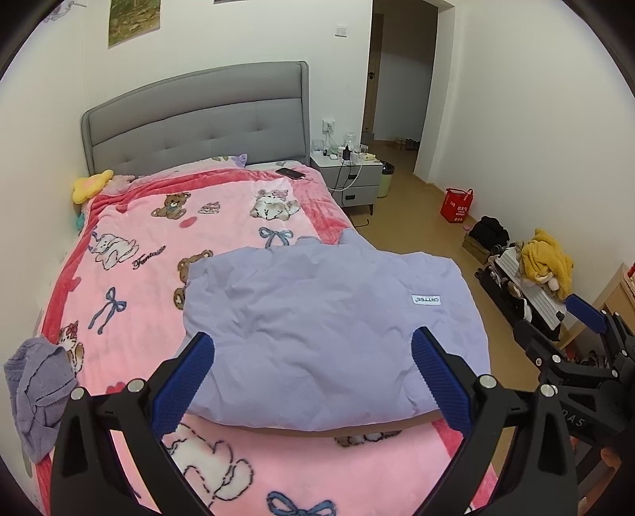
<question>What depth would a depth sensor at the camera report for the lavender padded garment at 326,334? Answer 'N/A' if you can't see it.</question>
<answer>Relative to the camera, the lavender padded garment at 326,334 sits at a depth of 382 mm.</answer>
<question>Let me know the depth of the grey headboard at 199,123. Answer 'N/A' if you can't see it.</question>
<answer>The grey headboard at 199,123 is at a depth of 1206 mm.</answer>
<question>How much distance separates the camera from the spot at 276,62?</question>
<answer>From where the picture was taken, the spot at 276,62 is about 1145 mm away.</answer>
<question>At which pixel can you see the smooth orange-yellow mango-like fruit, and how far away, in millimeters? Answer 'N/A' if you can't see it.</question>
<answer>N/A</answer>
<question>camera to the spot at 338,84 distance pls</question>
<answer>The scene depth at the spot at 338,84 is 1411 mm.</answer>
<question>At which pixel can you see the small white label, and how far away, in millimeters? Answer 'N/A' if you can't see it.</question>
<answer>425,301, 434 mm</answer>
